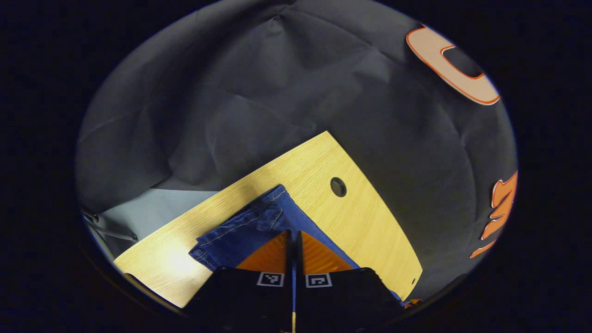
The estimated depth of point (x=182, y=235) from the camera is 0.15 m.
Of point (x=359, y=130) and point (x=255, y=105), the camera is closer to point (x=359, y=130).
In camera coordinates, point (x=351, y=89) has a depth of 0.32 m.
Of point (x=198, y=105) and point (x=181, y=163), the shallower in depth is point (x=198, y=105).
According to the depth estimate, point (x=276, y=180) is 0.30 m from the camera.
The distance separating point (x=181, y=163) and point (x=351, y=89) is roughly 0.84 m.
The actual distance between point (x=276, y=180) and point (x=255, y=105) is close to 0.33 m.
